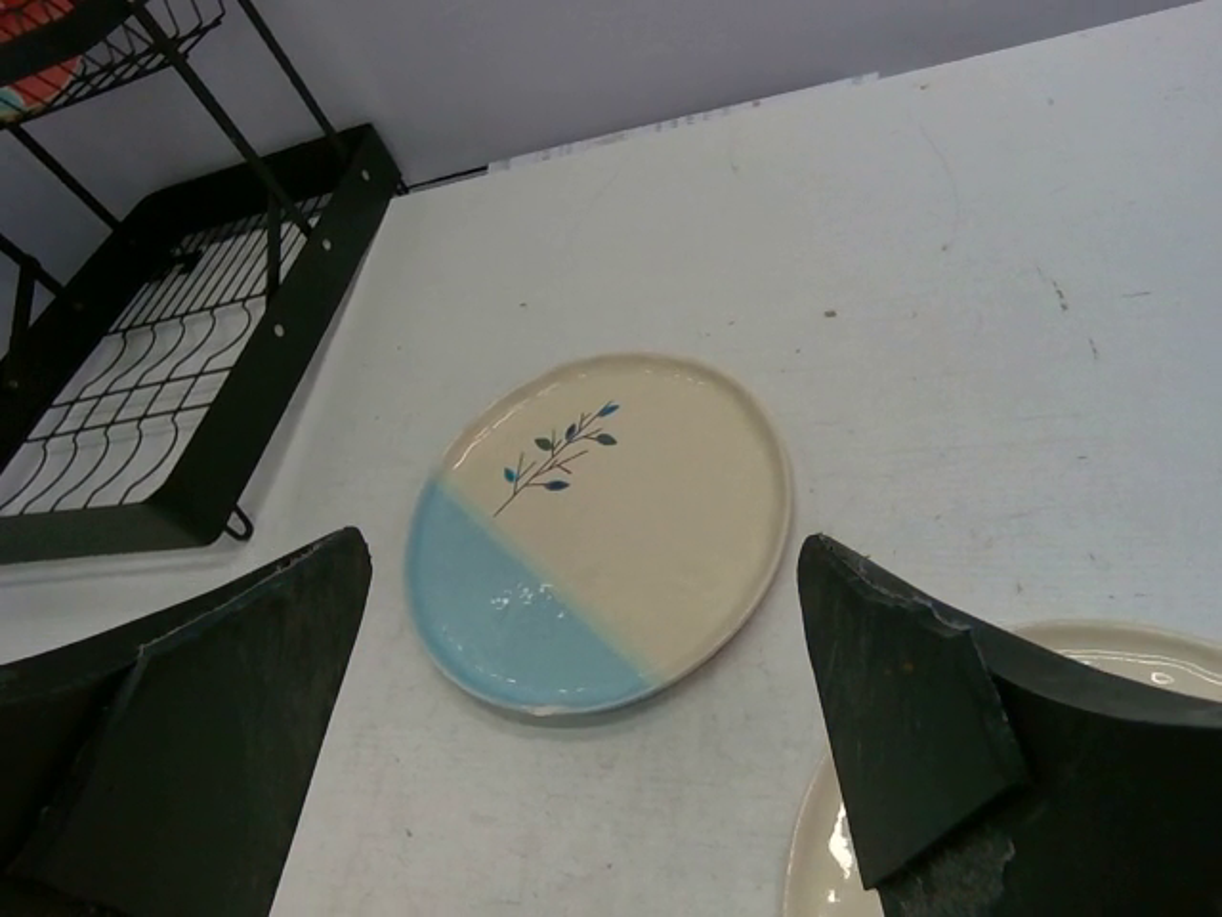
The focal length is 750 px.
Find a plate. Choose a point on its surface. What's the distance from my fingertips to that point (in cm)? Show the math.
Where the fingertips would meet: at (579, 553), depth ≈ 14.9 cm
Plate: at (600, 526), depth ≈ 38.1 cm
Forward = object depth − fingertip depth = 38.1 − 14.9 = 23.2 cm
Right of the fingertips ≈ 0.1 cm
Down from the fingertips ≈ 1.2 cm
Straight-line distance = √(forward² + right² + down²) = √(23.2² + 0.1² + 1.2²) = 23.2 cm
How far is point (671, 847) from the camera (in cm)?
29.2
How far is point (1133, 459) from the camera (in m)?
0.313
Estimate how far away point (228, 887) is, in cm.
9.8
